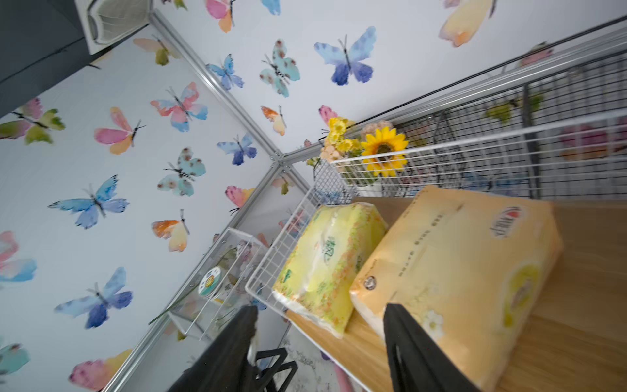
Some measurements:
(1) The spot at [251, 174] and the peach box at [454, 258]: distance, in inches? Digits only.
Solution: 29.6
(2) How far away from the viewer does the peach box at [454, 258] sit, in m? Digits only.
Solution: 0.148
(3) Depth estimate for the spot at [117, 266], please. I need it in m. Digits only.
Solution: 0.581
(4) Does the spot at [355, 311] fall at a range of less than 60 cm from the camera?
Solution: Yes.
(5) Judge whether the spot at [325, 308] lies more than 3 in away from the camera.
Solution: Yes.
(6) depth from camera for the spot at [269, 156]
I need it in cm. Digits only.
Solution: 85.3
